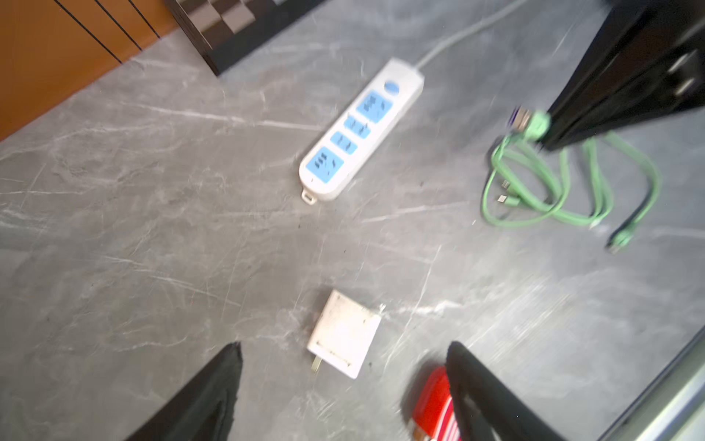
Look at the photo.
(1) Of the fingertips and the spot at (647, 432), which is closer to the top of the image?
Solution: The fingertips
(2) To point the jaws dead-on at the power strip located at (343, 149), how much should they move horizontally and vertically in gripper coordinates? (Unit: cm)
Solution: Left 0.2 cm and up 2.4 cm
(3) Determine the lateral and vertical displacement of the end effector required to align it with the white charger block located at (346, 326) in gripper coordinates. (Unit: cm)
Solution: Right 0.1 cm and down 10.4 cm
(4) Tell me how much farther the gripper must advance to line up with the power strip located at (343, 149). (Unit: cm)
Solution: About 22.3 cm
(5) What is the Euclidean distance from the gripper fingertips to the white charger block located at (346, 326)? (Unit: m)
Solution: About 0.145 m
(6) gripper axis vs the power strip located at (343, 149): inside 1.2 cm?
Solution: No
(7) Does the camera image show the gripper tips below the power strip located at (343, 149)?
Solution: Yes
